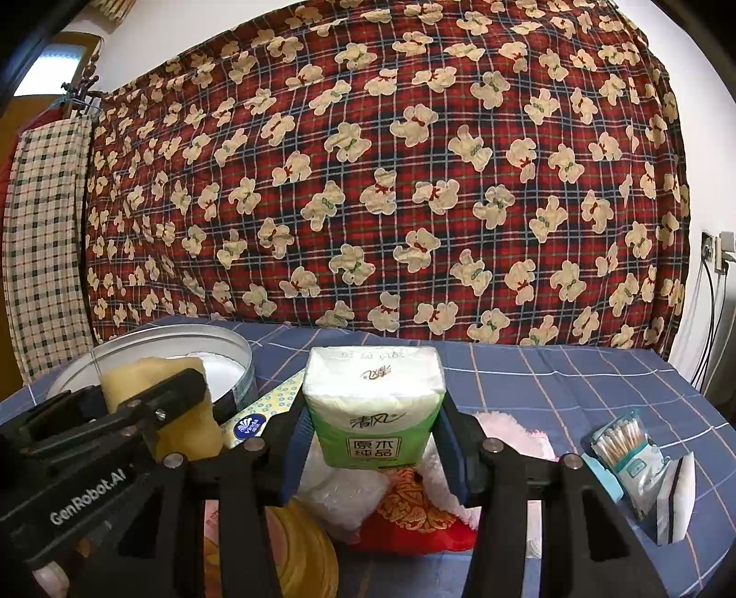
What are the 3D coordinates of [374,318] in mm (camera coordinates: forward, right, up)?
(501, 5, -3)

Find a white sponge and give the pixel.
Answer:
(676, 497)

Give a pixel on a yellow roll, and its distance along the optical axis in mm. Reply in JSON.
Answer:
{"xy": [304, 552], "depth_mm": 95}

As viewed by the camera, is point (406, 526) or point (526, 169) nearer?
point (406, 526)

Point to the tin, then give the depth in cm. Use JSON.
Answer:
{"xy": [239, 354], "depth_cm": 32.1}

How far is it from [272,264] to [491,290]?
0.389 metres

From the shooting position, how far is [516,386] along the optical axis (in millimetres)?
328

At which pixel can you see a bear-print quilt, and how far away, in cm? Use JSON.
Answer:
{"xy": [391, 184], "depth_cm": 40.8}

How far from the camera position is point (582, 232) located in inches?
14.82

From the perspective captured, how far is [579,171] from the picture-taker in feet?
1.128

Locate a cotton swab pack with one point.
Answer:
[630, 451]

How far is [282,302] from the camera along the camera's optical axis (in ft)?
1.683

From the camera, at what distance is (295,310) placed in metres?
0.516

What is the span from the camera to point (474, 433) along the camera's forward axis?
0.278 feet

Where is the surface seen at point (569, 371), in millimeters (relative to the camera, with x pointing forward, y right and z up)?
(350, 304, -84)

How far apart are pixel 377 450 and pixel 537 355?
1.345ft

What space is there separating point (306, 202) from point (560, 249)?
0.439 m

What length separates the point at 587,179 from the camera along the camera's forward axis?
342 millimetres

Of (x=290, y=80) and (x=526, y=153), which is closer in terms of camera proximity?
(x=526, y=153)

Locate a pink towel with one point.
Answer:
[511,433]

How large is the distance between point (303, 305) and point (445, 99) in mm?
438

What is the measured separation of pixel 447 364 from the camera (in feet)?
1.302

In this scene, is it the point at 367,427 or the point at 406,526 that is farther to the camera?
the point at 406,526
